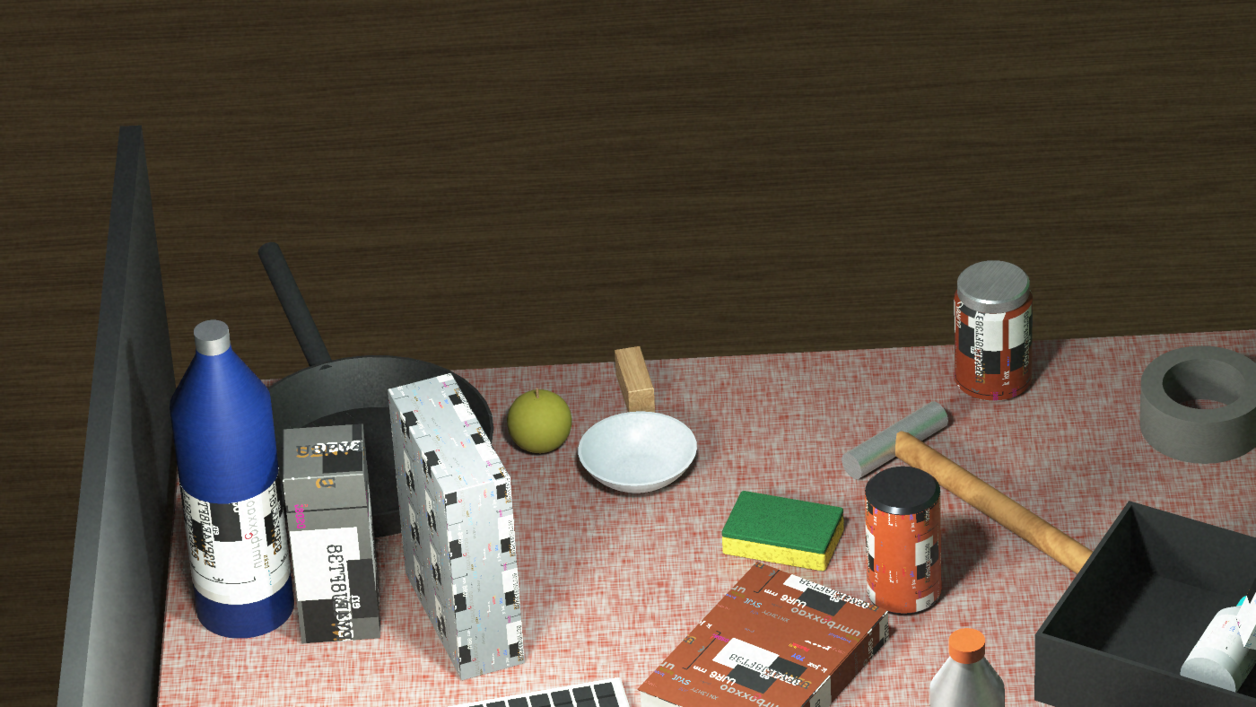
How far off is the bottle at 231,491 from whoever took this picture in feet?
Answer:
13.7 ft
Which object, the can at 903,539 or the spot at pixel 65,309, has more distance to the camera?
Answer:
the spot at pixel 65,309
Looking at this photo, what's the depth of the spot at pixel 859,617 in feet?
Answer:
13.8 ft
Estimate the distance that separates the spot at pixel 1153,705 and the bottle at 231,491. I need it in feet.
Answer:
2.7 ft
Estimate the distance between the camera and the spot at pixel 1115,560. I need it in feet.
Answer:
13.9 ft
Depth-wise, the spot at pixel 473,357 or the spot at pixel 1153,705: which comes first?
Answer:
the spot at pixel 1153,705
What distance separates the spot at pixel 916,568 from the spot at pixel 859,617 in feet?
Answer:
0.2 ft
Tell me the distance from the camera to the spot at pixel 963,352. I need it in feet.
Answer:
14.7 ft
